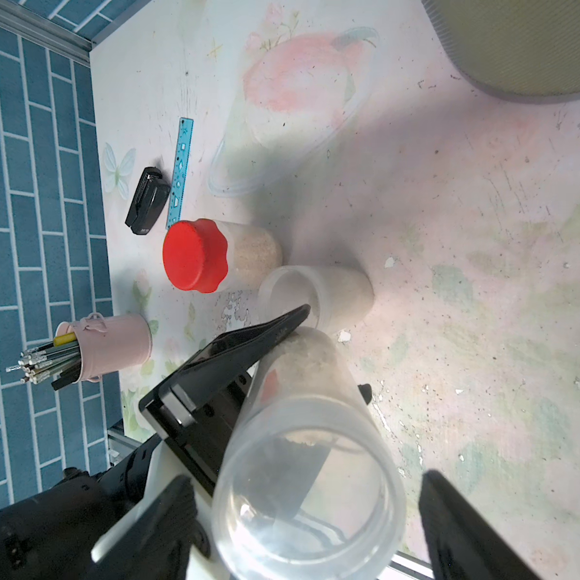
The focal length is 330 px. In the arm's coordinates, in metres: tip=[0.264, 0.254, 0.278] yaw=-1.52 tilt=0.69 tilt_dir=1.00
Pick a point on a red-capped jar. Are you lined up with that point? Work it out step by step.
Red-capped jar: pixel (219, 256)
Spot straight below the gripper: (455, 337)
Error right in the image ≈ -0.199 m
Error up in the image ≈ 0.072 m
Image right, in the arm's axes = (cos(yaw), sin(yaw)) = (cos(-1.52), sin(-1.52)) = (0.051, -0.999)
Image up, in the arm's axes = (-sin(yaw), cos(yaw)) = (0.999, 0.051)
Move = error right × image right + error up × image up = -0.199 × (0.051, -0.999) + 0.072 × (0.999, 0.051) = (0.062, 0.202) m
Target = tip + move = (0.264, 0.254) + (0.062, 0.202) = (0.326, 0.456) m
Length of the move = √(0.062² + 0.202²) = 0.211 m
Lined up (within 0.02 m)? 0.211 ≥ 0.02, so no
